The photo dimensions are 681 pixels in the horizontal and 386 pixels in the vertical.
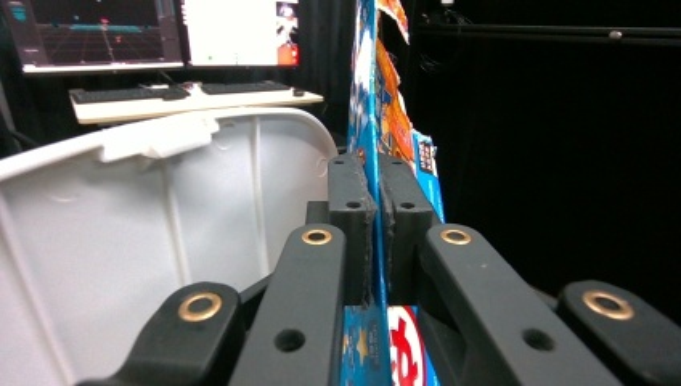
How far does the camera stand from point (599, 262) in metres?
1.06

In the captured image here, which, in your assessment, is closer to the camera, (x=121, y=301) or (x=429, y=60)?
(x=121, y=301)

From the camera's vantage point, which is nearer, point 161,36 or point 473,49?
point 473,49

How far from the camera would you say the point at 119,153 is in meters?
0.08

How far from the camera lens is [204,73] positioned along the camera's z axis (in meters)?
1.84

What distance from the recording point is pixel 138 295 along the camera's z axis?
9.0 cm

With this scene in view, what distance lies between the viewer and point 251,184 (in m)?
0.12

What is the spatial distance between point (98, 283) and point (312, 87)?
90.72 inches

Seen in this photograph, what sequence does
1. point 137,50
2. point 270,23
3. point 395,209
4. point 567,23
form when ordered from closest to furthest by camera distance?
point 395,209
point 567,23
point 137,50
point 270,23

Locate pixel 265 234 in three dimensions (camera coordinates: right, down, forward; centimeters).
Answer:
(-2.8, 1.5, 13.0)

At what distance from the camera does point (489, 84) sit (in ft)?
4.07

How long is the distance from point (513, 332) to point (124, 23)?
1.90 metres

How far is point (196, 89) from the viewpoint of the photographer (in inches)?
67.36

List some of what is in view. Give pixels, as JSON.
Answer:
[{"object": "packet", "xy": [378, 145]}]

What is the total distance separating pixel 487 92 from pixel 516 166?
28.5 centimetres

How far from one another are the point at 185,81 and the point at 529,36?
1.56 metres

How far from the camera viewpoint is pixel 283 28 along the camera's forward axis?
6.404ft

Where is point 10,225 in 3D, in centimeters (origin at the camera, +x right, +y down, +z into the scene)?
(-6.1, 0.6, 6.4)
